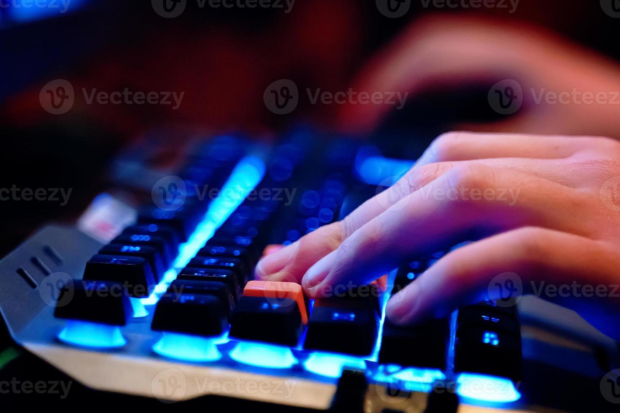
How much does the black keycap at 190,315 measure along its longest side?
17 millimeters
